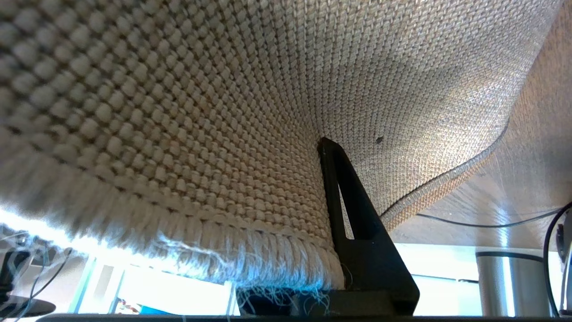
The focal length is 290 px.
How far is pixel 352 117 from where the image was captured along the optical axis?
10.6 centimetres

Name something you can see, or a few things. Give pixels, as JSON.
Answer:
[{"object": "mesh backing", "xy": [201, 112]}]
